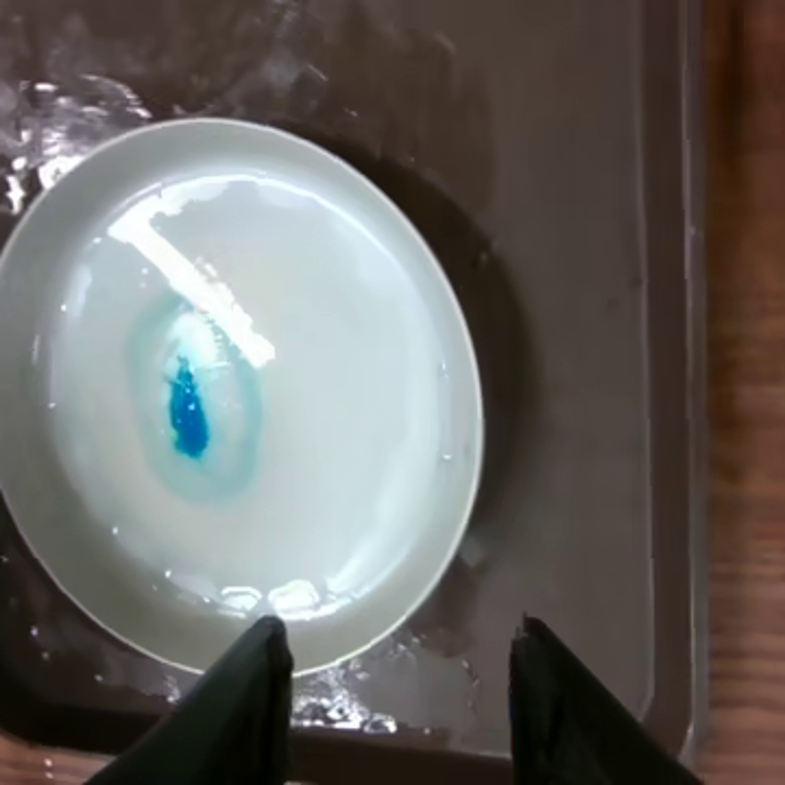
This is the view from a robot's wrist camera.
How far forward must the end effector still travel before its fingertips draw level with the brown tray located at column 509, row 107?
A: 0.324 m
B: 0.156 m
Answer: B
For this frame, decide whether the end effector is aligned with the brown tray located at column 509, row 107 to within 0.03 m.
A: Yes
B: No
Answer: B
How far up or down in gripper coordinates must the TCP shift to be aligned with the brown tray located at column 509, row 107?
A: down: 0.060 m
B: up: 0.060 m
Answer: B
